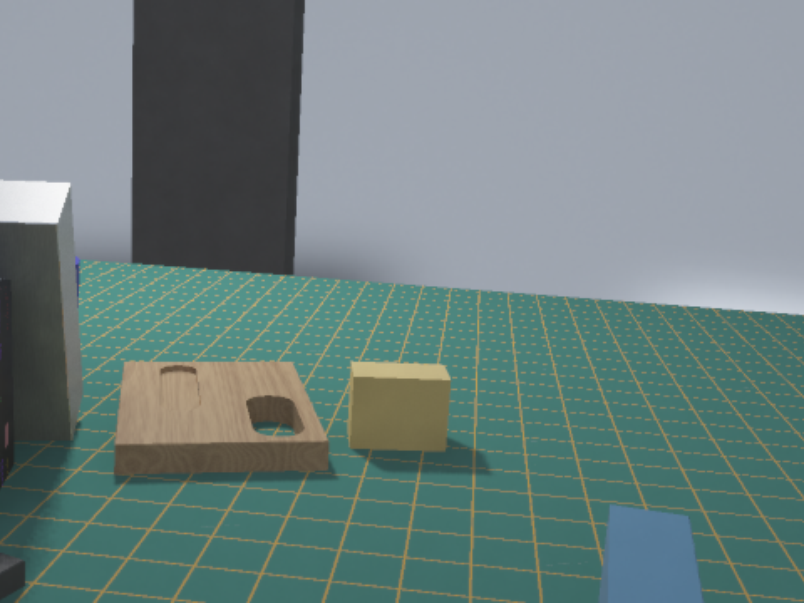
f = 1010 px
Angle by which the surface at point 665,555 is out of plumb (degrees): 90
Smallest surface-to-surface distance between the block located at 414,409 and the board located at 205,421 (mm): 17
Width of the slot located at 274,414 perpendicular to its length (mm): 27
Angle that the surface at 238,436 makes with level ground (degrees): 2
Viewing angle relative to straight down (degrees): 78
